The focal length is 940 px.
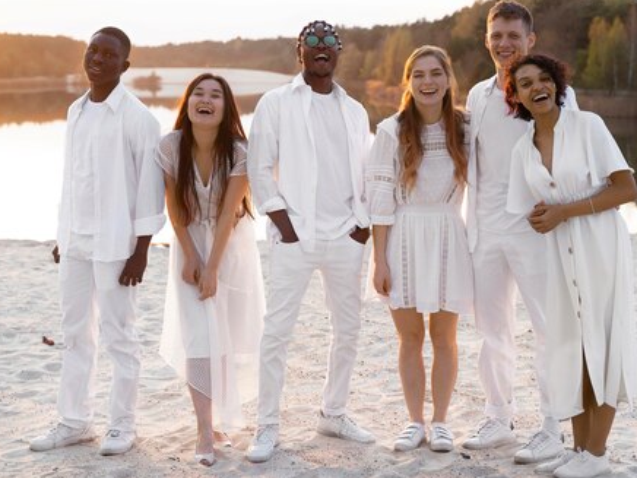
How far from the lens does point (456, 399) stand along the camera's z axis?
20.2 feet

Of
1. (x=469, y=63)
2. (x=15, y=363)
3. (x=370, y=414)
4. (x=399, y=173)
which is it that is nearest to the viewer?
(x=399, y=173)

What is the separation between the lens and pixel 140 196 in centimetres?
495

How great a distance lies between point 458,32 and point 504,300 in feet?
229

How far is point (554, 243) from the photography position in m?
4.58

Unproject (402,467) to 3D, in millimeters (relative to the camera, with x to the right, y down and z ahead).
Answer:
(434, 1176, 4868)

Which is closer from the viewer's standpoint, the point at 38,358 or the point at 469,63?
the point at 38,358

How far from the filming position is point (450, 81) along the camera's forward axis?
16.2 feet

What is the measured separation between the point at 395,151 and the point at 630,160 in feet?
88.3

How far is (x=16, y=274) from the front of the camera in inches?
427

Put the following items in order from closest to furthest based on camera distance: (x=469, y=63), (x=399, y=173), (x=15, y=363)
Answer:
(x=399, y=173), (x=15, y=363), (x=469, y=63)

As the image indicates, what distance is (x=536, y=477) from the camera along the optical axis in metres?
4.68

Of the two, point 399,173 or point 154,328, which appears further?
point 154,328

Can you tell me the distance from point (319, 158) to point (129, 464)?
1.88 metres

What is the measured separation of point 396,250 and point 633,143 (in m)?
32.8

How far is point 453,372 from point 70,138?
94.9 inches

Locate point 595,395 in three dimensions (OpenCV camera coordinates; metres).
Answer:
(1.32, 0.74, 4.44)

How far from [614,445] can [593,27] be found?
191ft

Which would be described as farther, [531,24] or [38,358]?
[38,358]

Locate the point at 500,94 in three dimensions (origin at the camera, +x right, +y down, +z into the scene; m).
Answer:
(0.96, -0.76, 4.92)

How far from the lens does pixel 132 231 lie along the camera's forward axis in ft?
16.3

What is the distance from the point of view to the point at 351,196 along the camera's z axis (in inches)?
198

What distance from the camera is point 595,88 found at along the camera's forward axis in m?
56.0
